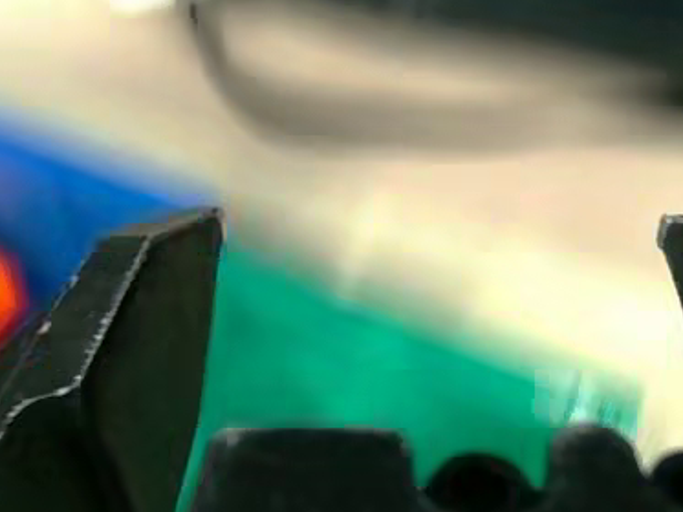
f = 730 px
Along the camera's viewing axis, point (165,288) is 8.0 centimeters out.
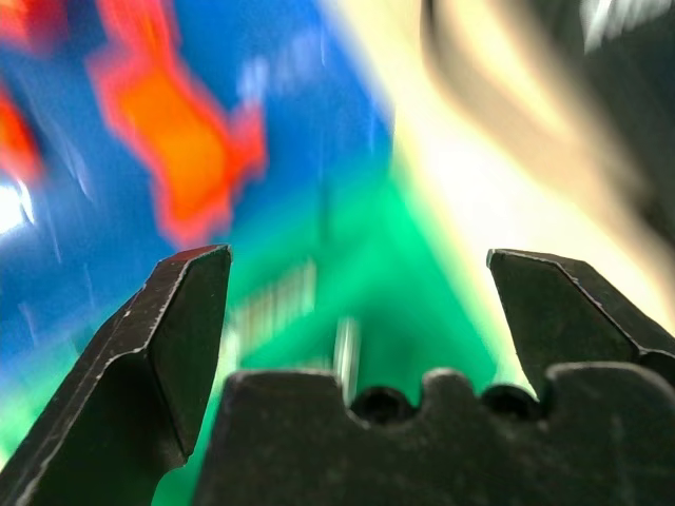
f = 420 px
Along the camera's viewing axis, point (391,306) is 19.5 centimeters out.
